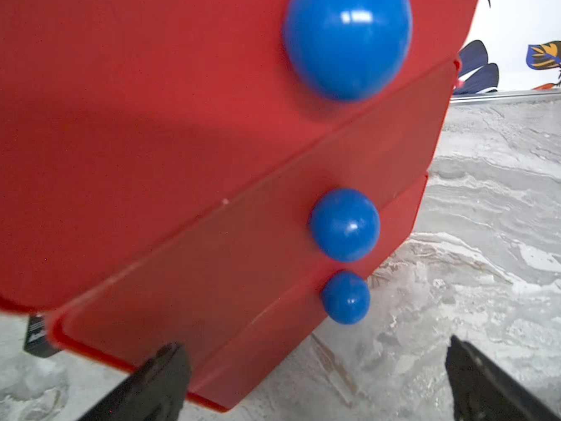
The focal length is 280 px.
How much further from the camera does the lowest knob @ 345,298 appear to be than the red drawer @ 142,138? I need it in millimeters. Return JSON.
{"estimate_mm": 98}
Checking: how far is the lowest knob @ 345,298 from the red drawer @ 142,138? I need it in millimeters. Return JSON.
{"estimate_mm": 135}
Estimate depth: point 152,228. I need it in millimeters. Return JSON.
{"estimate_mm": 80}
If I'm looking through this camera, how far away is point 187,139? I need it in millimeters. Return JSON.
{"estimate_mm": 72}
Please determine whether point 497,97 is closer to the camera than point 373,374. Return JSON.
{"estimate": false}
